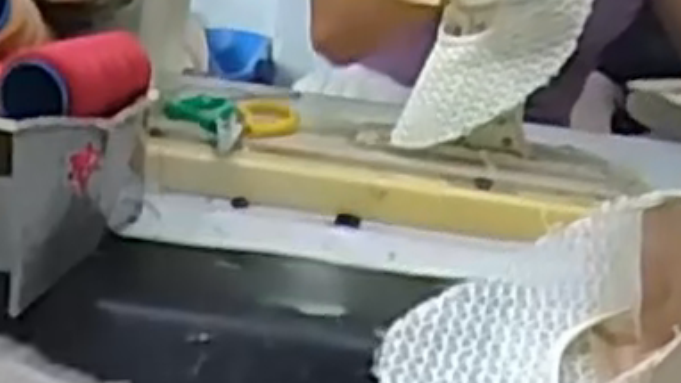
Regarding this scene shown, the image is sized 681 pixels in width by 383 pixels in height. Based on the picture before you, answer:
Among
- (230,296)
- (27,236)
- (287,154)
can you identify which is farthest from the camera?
(287,154)

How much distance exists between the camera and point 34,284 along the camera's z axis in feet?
2.317

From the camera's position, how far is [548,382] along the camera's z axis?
2.297 ft

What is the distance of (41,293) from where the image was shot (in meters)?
0.716

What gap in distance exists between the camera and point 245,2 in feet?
7.855

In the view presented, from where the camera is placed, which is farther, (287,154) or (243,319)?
(287,154)

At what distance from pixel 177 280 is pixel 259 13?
5.399 feet

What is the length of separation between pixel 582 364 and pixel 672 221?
0.329ft

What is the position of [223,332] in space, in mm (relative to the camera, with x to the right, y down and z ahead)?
(-67, 81, 724)

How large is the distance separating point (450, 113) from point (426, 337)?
267 mm

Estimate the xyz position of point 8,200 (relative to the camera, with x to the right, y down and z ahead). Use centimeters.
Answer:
(-17.7, 0.5, 67.5)

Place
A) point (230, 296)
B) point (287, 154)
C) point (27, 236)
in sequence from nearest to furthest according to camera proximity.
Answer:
point (27, 236) → point (230, 296) → point (287, 154)

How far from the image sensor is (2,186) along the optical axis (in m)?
0.673

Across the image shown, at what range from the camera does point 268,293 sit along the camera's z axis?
812mm

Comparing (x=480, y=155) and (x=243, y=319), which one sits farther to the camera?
(x=480, y=155)

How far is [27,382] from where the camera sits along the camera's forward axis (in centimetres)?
31.2

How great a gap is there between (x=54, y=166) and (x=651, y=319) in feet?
1.149

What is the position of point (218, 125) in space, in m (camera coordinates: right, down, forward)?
(-0.092, -0.050, 0.949)

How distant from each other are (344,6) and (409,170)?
327 millimetres

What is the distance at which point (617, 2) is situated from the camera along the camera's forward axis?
1345 millimetres

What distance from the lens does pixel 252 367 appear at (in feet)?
2.348

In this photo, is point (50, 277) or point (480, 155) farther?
point (480, 155)

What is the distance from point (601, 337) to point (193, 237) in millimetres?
281
